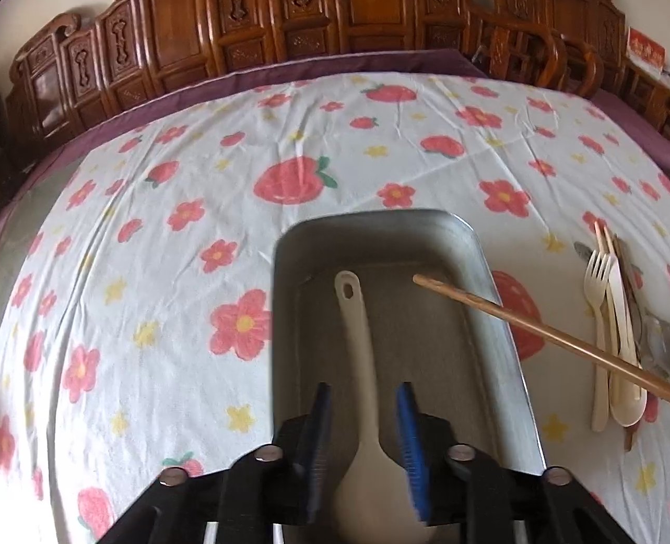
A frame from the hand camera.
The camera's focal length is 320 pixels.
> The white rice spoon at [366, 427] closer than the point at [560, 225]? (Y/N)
Y
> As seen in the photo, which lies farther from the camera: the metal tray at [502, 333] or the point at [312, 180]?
the point at [312, 180]
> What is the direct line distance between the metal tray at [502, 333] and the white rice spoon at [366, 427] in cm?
about 8.9 centimetres
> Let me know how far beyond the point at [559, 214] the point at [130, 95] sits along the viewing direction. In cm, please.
about 68.5 centimetres
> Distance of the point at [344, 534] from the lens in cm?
about 12.5 centimetres
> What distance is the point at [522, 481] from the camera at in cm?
about 5.9 centimetres
